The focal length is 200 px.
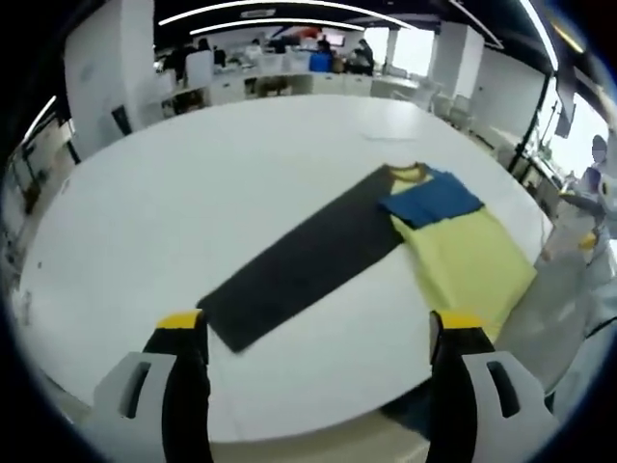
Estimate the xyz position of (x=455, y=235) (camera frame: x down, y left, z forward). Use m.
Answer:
(0.020, -0.270, 0.332)

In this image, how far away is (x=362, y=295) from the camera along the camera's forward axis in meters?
0.255

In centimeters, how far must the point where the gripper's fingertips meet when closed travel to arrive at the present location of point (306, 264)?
15.8

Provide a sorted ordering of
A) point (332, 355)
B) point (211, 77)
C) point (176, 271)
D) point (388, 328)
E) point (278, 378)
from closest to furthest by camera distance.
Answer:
point (278, 378)
point (332, 355)
point (388, 328)
point (176, 271)
point (211, 77)

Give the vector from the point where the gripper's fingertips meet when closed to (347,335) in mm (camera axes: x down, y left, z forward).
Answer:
(81, -39, 94)

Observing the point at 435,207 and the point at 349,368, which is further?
the point at 435,207

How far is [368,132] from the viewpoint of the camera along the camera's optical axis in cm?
62.1

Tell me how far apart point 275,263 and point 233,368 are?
0.508 feet

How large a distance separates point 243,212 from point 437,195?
412 millimetres

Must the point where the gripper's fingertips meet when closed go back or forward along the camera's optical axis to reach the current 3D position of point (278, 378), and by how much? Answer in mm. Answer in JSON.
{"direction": "forward", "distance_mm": 53}

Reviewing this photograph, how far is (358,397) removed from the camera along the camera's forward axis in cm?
16.5

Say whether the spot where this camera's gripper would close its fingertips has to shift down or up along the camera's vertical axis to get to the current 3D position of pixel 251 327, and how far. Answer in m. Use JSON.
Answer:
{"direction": "down", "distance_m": 0.072}

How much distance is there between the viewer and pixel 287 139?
1.779 feet

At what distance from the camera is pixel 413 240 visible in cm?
30.2

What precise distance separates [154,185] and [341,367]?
54.0cm

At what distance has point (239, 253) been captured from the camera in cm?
28.6

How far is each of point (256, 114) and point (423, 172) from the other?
63.8 cm

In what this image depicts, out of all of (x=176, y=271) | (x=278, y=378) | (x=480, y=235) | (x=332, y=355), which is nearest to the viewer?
(x=278, y=378)

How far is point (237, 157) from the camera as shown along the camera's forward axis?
1.524 ft

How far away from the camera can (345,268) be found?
281 millimetres

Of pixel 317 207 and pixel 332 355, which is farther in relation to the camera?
pixel 317 207

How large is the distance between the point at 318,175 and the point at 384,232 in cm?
18.9

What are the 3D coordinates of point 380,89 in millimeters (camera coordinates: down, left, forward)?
(-2495, -1163, 3015)

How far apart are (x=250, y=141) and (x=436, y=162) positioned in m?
0.561

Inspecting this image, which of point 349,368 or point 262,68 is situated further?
point 262,68

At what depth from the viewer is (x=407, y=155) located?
534 mm

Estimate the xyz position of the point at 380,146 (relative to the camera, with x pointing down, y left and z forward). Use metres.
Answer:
(-0.236, -0.189, 0.556)
